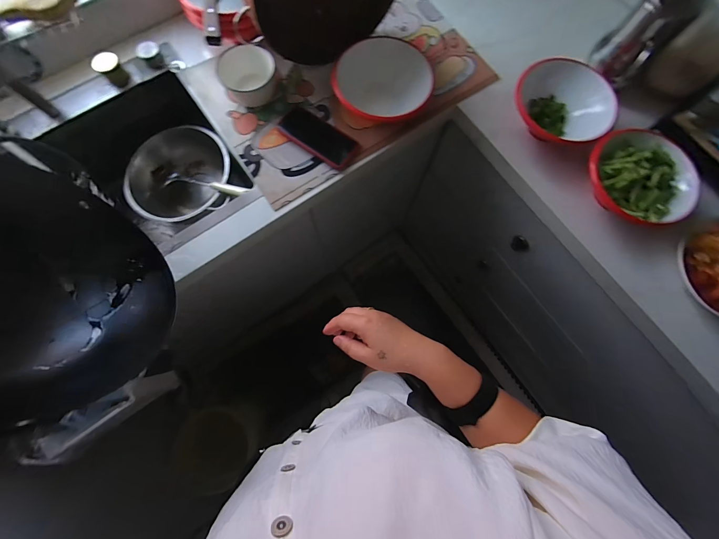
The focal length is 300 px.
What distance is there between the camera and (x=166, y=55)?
2.225 ft

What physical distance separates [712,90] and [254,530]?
3.338 ft

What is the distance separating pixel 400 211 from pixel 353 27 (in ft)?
2.73

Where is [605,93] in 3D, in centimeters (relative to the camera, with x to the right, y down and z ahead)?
(48.1, -34.5, 59.2)

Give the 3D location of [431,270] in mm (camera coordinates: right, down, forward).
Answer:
(328, 4, 1384)

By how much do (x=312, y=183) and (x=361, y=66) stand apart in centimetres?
25.0

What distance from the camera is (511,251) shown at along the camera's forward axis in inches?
33.67

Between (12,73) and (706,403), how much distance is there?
4.871 ft

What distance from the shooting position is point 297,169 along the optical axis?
2.036 feet

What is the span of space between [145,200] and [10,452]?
55.2 cm

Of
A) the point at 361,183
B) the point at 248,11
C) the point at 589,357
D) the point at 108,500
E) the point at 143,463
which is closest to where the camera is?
the point at 248,11

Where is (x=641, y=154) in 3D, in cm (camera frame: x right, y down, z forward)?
(54.0, -22.0, 58.1)

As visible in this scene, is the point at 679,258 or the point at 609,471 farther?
the point at 679,258

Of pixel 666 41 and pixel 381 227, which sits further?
pixel 381 227

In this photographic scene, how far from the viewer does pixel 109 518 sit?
25.23 inches

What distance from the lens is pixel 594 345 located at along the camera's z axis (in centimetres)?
81.2

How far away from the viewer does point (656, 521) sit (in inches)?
8.51

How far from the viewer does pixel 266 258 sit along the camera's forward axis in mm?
1288

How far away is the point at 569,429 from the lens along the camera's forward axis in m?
0.34

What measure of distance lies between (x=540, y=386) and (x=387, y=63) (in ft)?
4.06

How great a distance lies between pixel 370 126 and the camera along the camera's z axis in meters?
0.65

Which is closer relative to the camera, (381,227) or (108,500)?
(108,500)

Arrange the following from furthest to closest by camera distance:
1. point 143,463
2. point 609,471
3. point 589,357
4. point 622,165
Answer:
point 589,357 → point 143,463 → point 622,165 → point 609,471
